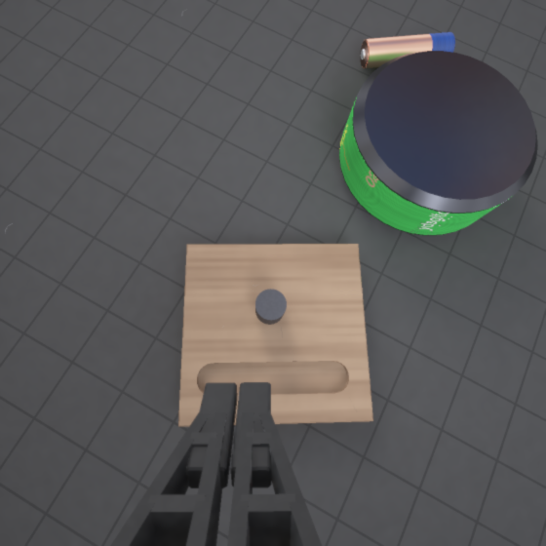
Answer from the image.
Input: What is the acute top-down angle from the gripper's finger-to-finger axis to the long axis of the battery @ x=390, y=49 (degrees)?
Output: 8
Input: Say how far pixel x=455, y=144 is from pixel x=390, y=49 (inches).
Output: 3
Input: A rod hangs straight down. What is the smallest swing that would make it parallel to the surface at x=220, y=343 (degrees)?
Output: 90
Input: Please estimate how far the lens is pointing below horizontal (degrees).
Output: 75
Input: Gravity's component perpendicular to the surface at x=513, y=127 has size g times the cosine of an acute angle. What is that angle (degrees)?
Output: 0
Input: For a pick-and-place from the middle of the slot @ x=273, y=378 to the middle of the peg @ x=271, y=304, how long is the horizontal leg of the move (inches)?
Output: 1
